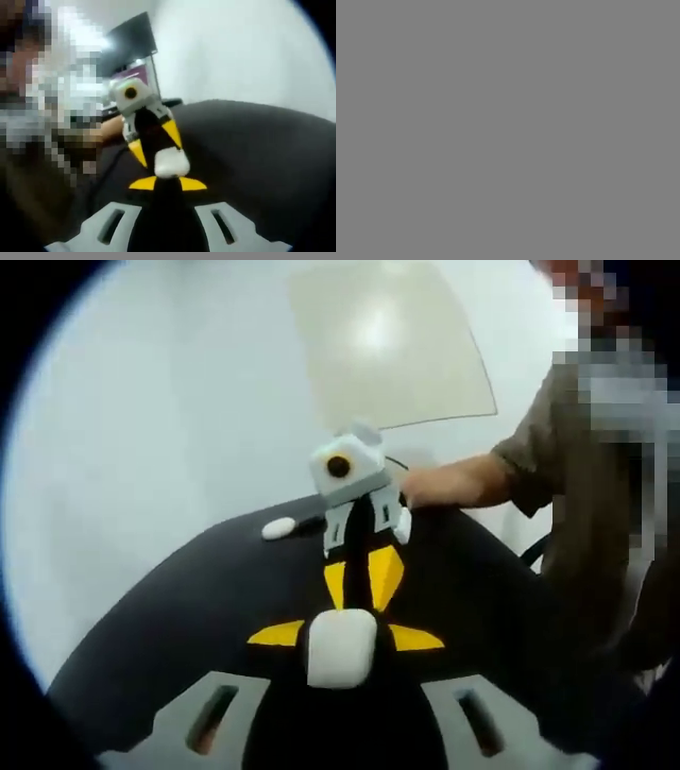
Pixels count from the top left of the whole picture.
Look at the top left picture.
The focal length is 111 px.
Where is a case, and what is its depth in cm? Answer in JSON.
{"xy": [170, 163], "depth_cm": 12.9}
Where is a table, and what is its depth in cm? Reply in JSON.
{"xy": [252, 158], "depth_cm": 12.1}
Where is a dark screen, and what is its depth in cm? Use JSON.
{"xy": [128, 39], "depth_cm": 57.5}
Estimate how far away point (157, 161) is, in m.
0.14
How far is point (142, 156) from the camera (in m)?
0.15
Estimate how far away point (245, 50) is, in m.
0.35
